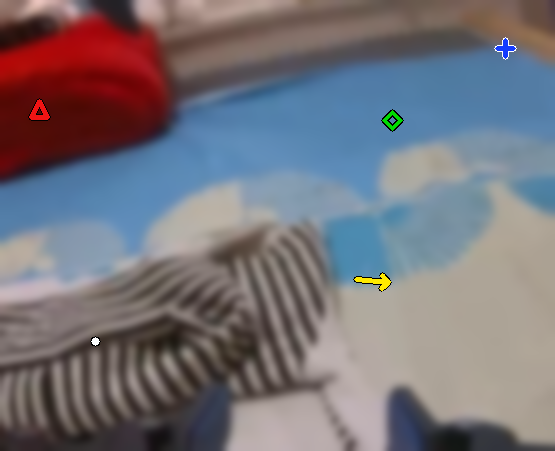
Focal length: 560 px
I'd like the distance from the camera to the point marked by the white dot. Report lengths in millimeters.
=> 447 mm
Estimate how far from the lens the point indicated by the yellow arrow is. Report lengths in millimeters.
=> 508 mm
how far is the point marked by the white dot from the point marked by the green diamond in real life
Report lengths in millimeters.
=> 618 mm
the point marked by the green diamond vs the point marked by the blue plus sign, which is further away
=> the point marked by the blue plus sign
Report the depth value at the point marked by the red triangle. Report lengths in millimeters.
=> 990 mm
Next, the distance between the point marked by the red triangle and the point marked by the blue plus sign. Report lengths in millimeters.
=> 1011 mm
